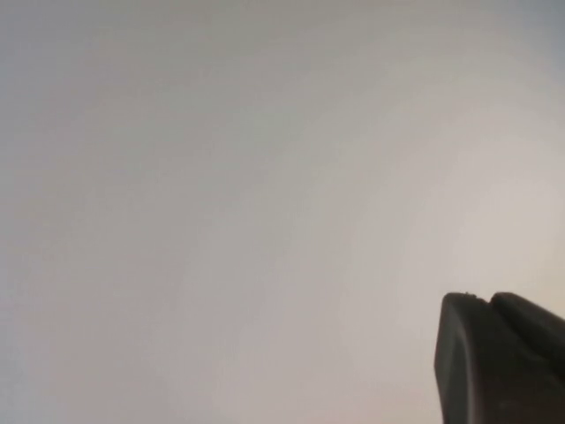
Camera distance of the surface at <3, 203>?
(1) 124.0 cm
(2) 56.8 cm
2
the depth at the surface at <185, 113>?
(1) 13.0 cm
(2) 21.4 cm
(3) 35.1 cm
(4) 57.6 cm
4
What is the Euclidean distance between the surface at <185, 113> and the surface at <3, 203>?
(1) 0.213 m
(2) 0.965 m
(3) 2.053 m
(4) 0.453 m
1
